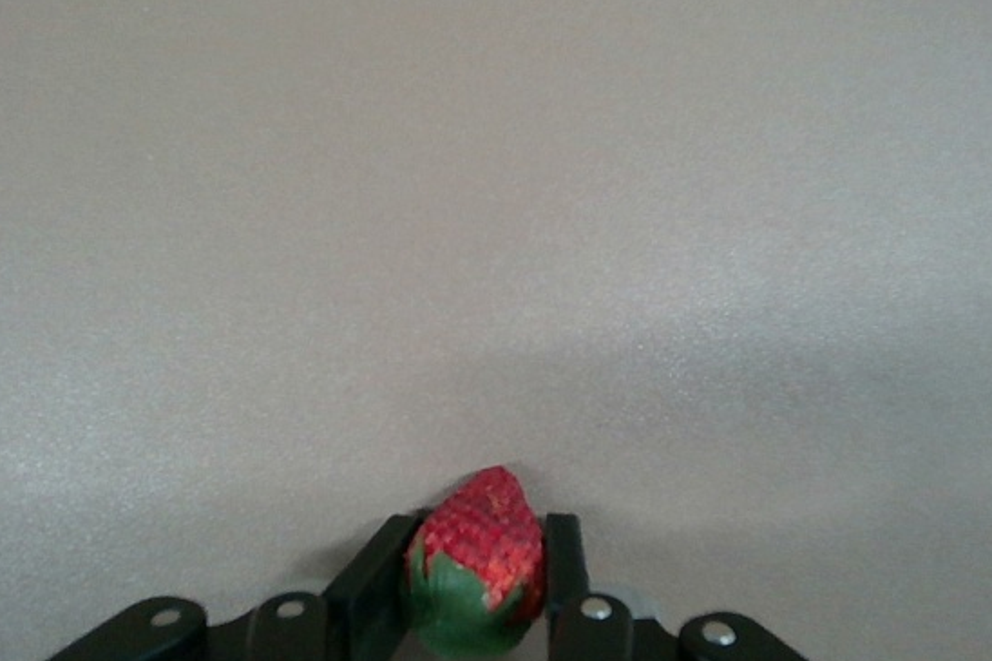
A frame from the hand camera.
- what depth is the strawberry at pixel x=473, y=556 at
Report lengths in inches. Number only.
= 5.3
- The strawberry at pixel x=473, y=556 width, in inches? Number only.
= 1.1
